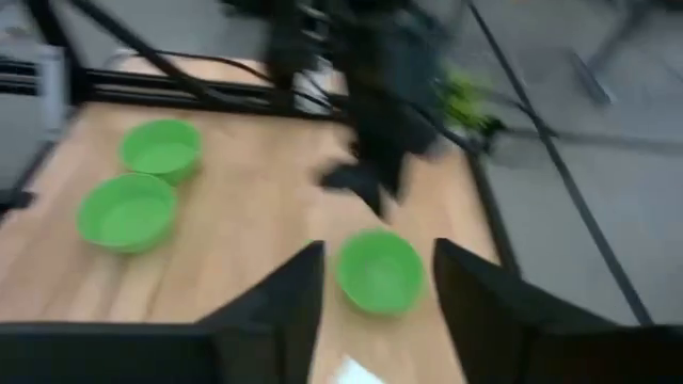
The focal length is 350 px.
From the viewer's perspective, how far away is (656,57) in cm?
297.4

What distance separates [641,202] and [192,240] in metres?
2.397

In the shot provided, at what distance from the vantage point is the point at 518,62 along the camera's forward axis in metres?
2.710

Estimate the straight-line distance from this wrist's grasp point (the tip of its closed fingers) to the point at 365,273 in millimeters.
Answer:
404

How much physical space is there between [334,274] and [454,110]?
0.332 meters

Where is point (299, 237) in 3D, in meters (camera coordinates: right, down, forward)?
(-0.066, 0.066, 0.528)

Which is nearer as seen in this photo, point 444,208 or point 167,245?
point 167,245

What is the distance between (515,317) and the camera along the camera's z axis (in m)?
0.063

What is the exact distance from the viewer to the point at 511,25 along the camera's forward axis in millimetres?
3098

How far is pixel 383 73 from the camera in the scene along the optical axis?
28.3 centimetres

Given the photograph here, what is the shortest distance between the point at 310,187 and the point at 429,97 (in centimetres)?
31.2

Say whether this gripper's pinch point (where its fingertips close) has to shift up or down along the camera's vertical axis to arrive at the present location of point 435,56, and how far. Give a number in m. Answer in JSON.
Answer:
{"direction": "up", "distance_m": 0.139}

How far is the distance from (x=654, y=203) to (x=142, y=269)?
2525mm

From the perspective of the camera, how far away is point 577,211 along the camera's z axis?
73.73 inches

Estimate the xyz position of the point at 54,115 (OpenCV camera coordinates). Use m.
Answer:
(-0.484, -0.132, 0.574)

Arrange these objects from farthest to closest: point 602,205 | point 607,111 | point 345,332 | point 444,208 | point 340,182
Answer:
point 607,111 > point 602,205 > point 444,208 > point 345,332 > point 340,182

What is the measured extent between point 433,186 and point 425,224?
89mm

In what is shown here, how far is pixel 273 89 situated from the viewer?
681 mm

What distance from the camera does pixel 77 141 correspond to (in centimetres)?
58.8

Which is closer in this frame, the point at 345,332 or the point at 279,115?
the point at 345,332

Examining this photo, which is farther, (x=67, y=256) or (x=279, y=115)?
(x=279, y=115)

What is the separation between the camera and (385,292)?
19.07 inches

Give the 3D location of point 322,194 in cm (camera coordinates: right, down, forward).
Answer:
(-3.4, 0.1, 58.4)

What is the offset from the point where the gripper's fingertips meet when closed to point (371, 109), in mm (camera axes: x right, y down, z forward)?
(18, -103, 235)

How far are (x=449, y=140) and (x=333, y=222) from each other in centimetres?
29.7

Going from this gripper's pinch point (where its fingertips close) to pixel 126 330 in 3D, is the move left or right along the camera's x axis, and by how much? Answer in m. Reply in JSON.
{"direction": "left", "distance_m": 0.033}

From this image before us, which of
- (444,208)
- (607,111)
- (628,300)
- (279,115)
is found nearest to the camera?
(444,208)
